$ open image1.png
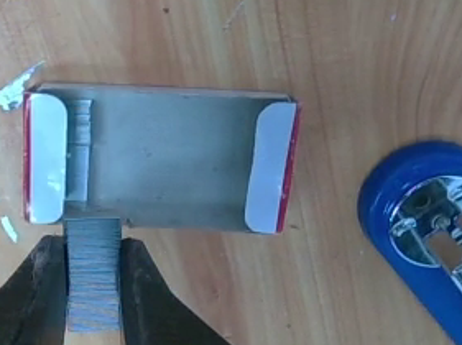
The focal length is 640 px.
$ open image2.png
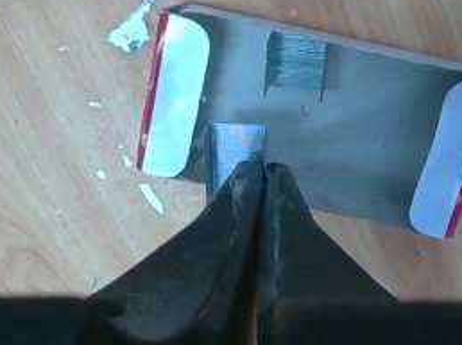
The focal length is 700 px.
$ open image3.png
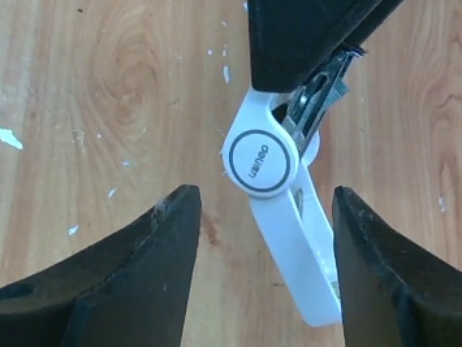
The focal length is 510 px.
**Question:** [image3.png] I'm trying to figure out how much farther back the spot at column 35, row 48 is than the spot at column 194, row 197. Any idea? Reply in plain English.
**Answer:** The range offset of the spot at column 35, row 48 beyond the spot at column 194, row 197 is 70 millimetres.

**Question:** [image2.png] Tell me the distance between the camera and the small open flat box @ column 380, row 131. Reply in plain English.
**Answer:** Seen from the camera, the small open flat box @ column 380, row 131 lies at a depth of 150 millimetres.

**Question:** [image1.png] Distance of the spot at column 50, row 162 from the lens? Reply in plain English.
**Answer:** The range from the camera to the spot at column 50, row 162 is 166 millimetres.

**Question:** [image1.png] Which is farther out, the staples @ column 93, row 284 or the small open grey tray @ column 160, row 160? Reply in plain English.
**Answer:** As for the staples @ column 93, row 284 and the small open grey tray @ column 160, row 160, the farther away is the small open grey tray.

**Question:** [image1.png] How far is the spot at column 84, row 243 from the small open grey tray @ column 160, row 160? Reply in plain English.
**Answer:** Between the spot at column 84, row 243 and the small open grey tray @ column 160, row 160, the distance is 46 millimetres.

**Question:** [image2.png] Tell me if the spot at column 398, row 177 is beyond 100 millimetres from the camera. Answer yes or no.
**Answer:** Yes

